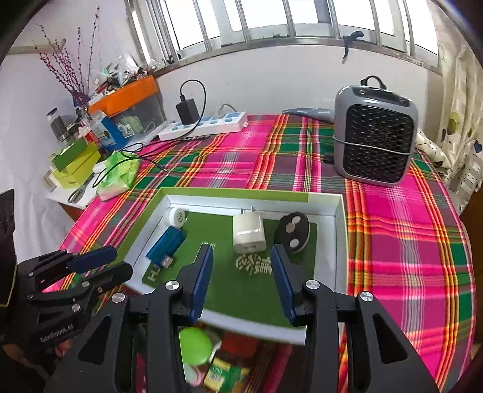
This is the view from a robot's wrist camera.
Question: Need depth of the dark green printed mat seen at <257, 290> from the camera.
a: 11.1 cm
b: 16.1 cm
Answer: b

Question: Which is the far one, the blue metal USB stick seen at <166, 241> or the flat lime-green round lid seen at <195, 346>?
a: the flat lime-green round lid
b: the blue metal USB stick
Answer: b

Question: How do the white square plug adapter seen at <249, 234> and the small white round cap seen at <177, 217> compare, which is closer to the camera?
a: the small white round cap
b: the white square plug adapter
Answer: b

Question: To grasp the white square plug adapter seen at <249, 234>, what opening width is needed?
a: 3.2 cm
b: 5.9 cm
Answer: a

